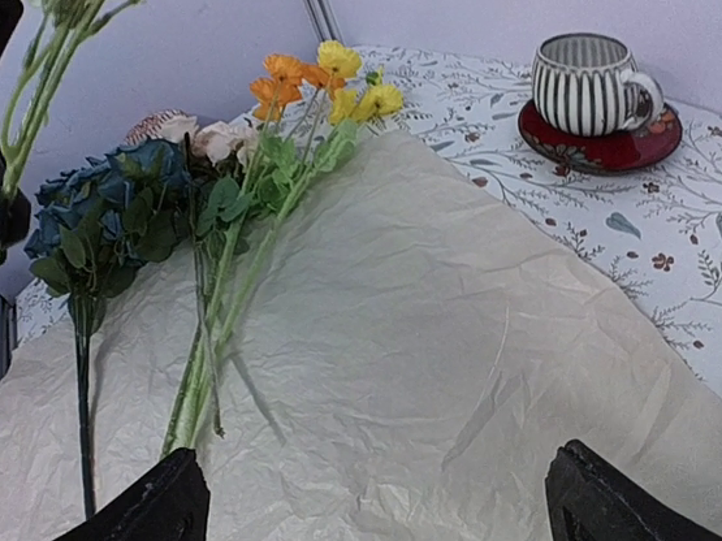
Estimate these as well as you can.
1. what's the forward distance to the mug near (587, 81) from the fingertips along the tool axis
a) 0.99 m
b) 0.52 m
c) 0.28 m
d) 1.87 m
c
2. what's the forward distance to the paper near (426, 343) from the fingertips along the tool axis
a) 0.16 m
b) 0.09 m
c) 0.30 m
a
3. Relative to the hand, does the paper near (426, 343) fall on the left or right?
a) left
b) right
b
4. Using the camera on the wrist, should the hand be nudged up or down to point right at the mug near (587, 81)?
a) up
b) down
a
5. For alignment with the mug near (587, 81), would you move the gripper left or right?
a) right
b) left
a
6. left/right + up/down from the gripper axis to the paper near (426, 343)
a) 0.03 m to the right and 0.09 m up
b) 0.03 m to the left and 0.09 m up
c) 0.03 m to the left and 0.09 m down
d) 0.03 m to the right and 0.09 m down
d
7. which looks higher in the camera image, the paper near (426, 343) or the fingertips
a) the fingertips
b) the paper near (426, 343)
b
